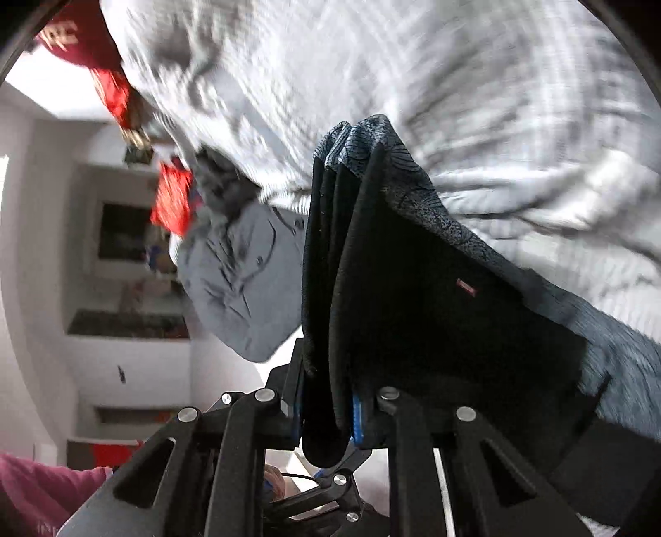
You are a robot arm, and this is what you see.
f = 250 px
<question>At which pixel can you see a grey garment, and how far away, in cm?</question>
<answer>(x=244, y=281), 66 centimeters</answer>
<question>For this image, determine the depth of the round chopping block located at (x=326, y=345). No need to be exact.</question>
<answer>I don't see a round chopping block.</answer>
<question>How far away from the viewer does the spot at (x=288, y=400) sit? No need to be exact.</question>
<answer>~8 centimeters.</answer>
